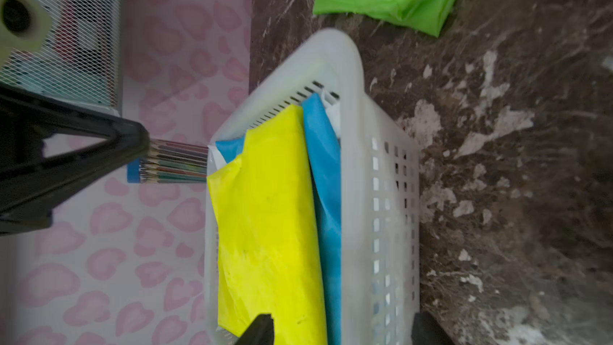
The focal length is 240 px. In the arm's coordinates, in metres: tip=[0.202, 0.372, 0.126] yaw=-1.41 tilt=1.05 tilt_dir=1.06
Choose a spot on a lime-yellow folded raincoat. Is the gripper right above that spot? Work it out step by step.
Lime-yellow folded raincoat: pixel (268, 216)
Going straight down, the gripper lands at: (480, 283)
Gap right in the image ≈ -0.099 m
Gap up in the image ≈ 0.040 m
Image right, in the arm's axes = (cos(yaw), sin(yaw)) = (cos(-1.41), sin(-1.41)) = (0.160, -0.987)
Image up, in the arm's axes = (-sin(yaw), cos(yaw)) = (0.987, 0.160)
Move = gap right * image right + gap up * image up = -0.099 * (0.160, -0.987) + 0.040 * (0.987, 0.160) = (0.024, 0.104) m
Goal = tip + move = (0.202, 0.372) + (0.024, 0.104) = (0.226, 0.476) m
Length of the move = sqrt(0.024^2 + 0.104^2) = 0.107 m
Lined up (within 0.02 m)? 0.107 >= 0.02, so no
